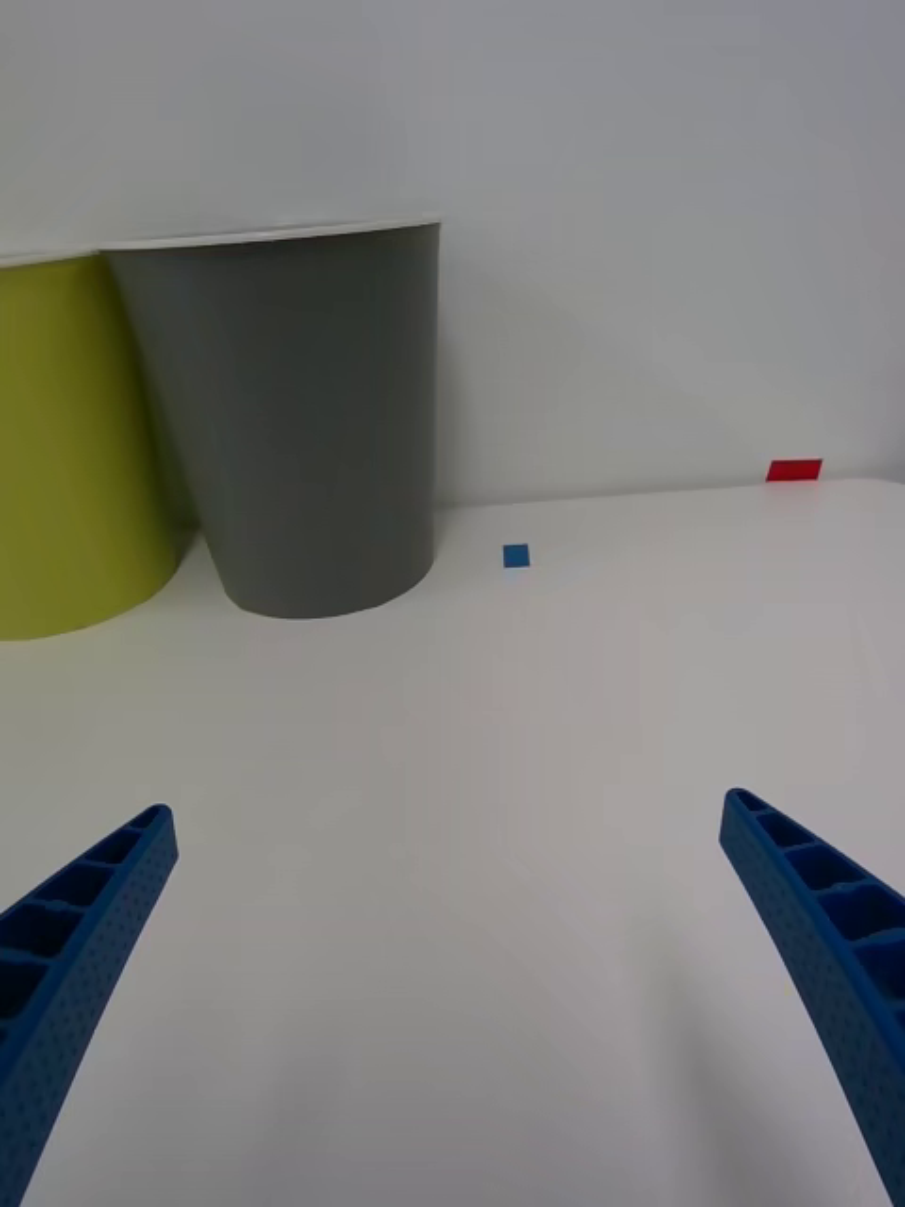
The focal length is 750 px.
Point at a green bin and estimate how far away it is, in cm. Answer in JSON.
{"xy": [66, 453], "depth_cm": 45.1}
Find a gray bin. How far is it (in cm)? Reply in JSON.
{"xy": [313, 434], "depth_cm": 42.3}
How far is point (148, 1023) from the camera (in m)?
0.252
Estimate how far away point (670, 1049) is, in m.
0.231
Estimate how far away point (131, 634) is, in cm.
49.3
